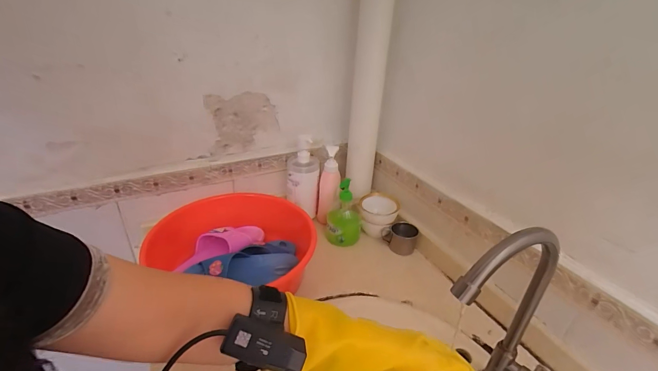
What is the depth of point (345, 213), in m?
0.758
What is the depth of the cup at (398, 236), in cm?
78.4
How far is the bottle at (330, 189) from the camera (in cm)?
81.8
